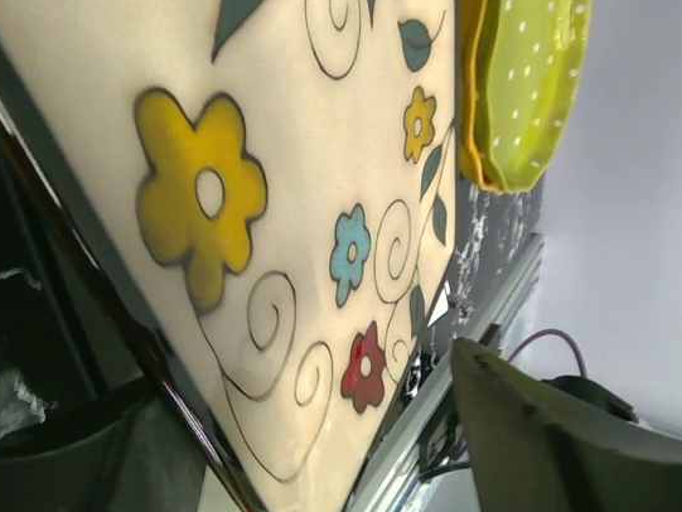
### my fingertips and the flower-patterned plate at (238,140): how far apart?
0.067 m in a straight line.

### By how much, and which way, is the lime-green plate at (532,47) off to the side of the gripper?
Around 0.138 m right.

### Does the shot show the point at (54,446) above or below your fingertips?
The point at (54,446) appears below the fingertips in the shot.

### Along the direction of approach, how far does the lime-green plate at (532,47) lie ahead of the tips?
About 0.292 m.

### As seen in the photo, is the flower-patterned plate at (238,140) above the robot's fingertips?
Yes.

